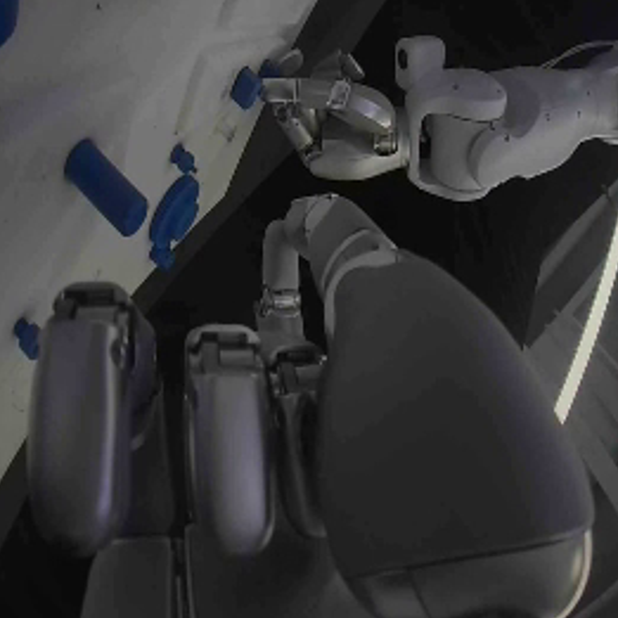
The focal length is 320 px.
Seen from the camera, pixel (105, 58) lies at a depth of 0.109 m.
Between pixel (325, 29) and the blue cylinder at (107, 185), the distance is 0.370 m.
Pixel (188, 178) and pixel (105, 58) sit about 0.160 m from each other.
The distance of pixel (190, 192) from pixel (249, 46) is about 0.116 m.
